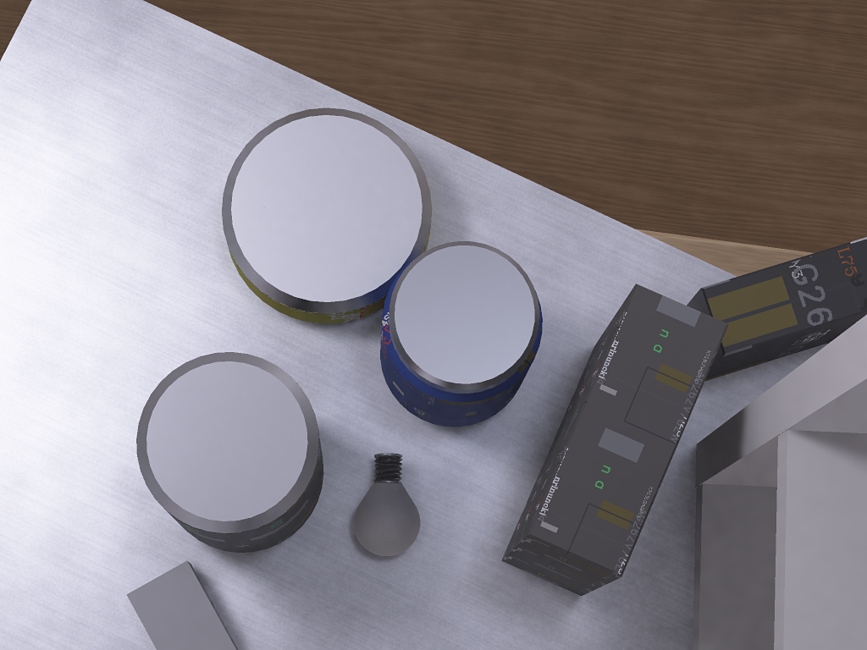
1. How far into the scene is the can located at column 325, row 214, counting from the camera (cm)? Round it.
97 cm
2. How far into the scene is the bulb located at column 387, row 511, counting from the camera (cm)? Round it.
96 cm
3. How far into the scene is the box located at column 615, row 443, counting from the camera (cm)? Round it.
84 cm
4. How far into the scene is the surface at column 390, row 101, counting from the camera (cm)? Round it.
176 cm
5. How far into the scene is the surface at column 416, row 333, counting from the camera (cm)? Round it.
89 cm
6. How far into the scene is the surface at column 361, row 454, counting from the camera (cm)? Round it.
99 cm
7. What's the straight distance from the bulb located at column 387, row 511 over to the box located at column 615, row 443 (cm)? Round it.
15 cm
